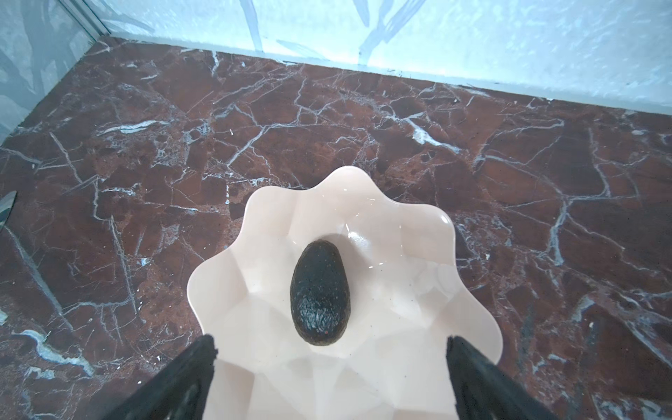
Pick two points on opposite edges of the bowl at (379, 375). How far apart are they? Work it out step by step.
Physical span ~ 24.4 cm
Edge pixels: (187, 293), (469, 292)
Apparent span = sqrt((469 - 187)**2 + (293 - 292)**2) = 282 px
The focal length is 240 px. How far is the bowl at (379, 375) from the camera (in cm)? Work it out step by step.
Distance = focal length * physical span / apparent span = 240 * 24.4 / 282 = 20.8 cm
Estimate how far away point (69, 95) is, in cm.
43.6
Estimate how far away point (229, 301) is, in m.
0.229
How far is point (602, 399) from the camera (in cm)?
20.9
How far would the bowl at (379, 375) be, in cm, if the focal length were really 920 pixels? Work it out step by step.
Distance = focal length * physical span / apparent span = 920 * 24.4 / 282 = 79.6 cm
